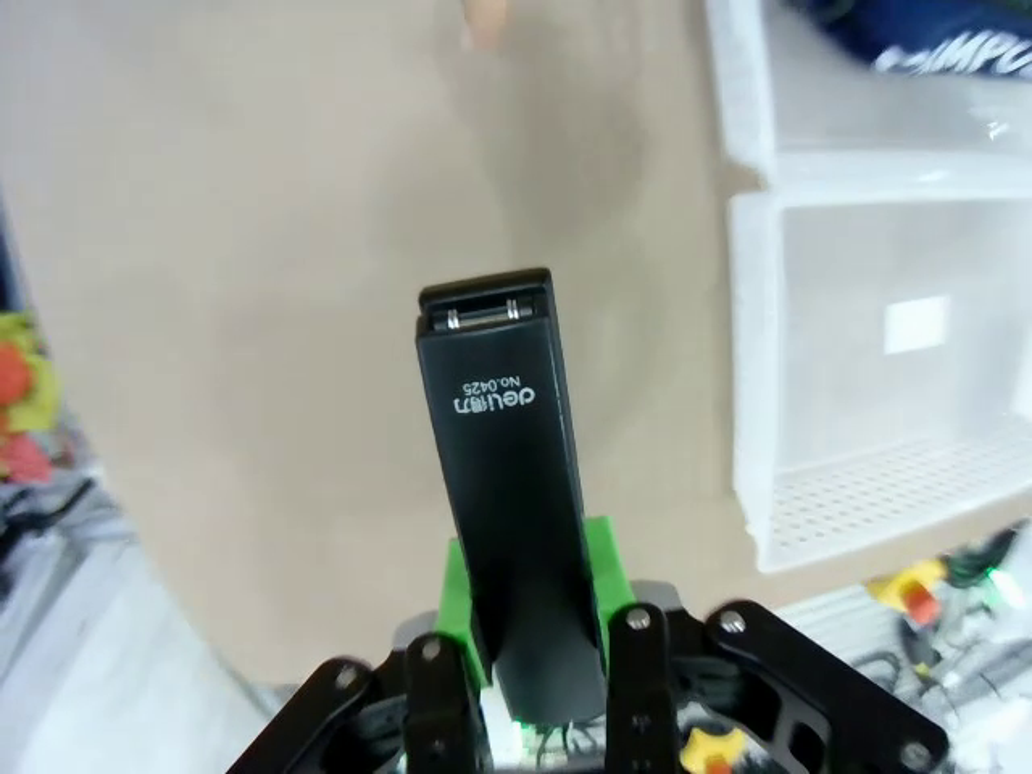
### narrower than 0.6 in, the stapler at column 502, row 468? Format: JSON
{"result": false}

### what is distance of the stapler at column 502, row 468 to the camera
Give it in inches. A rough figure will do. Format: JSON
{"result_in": 5}

